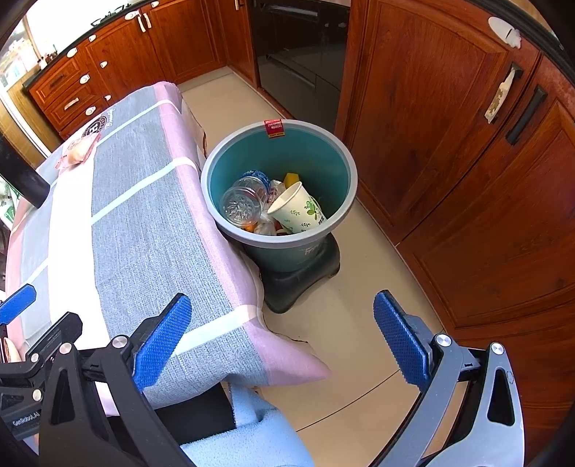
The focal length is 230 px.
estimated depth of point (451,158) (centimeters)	31.1
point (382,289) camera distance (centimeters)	65.5
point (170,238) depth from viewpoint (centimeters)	21.4
